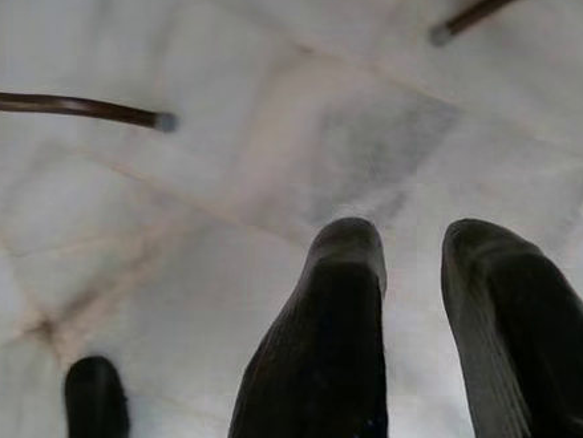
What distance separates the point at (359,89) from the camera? ~721 millimeters
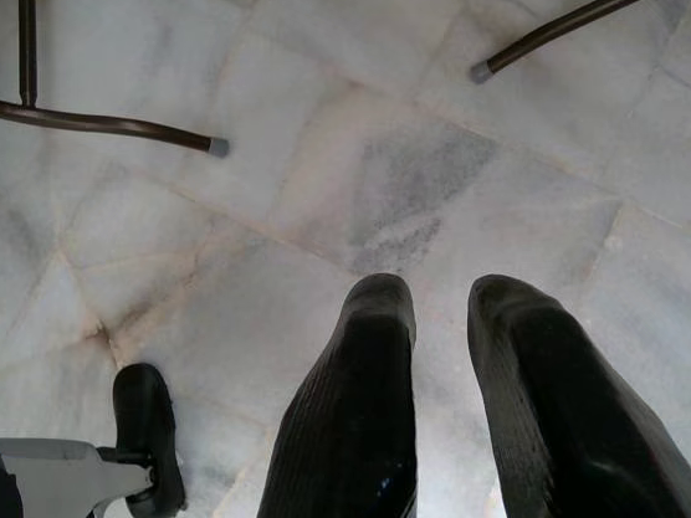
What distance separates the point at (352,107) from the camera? ~723 millimeters
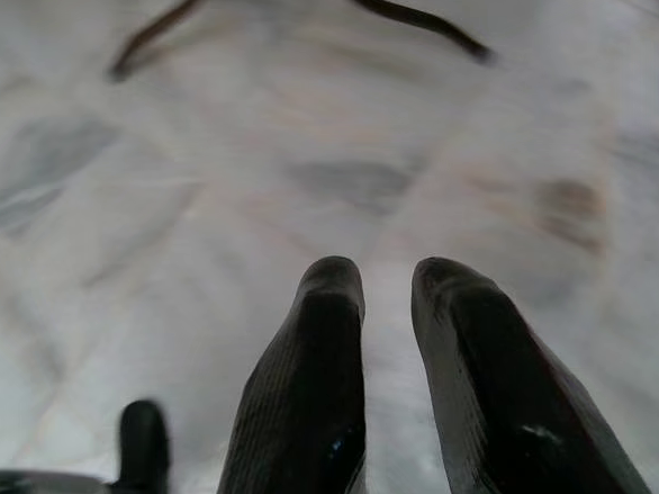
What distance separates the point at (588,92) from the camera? ~765 millimeters
